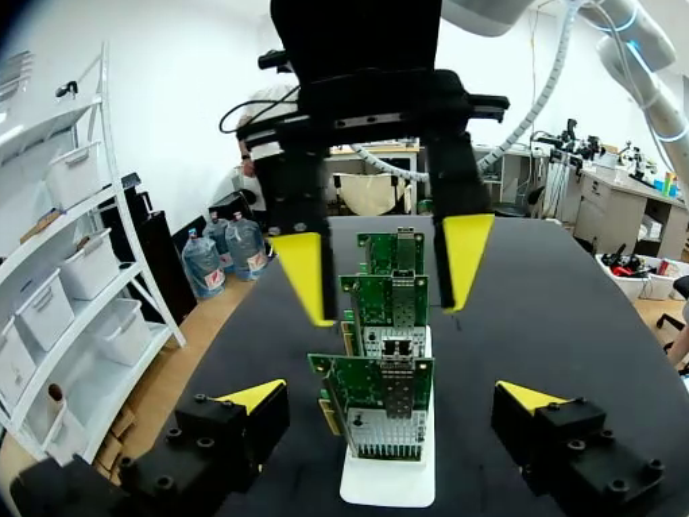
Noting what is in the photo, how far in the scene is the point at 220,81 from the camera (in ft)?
7.354

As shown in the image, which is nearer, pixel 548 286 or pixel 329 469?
pixel 329 469

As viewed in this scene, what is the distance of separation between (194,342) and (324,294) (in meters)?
1.704

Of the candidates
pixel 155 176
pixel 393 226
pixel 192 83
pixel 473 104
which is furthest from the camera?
pixel 192 83

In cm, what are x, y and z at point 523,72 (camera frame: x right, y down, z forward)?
(171.3, -199.4, 201.6)

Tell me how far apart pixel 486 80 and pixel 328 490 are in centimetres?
319.5

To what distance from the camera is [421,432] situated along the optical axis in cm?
15.3

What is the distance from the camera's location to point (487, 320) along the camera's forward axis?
0.347m

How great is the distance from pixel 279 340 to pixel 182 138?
236.8 cm

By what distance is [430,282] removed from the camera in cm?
44.6

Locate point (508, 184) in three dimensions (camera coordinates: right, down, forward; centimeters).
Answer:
(162.0, -78.8, 244.8)

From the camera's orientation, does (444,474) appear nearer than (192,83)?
Yes

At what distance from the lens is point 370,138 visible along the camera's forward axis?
0.135m

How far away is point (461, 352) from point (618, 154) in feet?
10.107

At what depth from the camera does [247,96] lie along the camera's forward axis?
268.5cm

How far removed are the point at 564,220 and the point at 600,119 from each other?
1439mm

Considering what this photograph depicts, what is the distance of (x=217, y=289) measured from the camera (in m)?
1.912

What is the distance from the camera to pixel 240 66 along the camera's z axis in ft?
8.038

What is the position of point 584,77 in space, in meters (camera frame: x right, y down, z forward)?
(2.400, -2.060, 1.726)

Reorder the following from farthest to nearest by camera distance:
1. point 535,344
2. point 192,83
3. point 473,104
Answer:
point 192,83 → point 535,344 → point 473,104

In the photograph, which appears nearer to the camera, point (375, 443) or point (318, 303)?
point (318, 303)

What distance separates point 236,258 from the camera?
1963 mm

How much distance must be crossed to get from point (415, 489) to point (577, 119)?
3.443 m
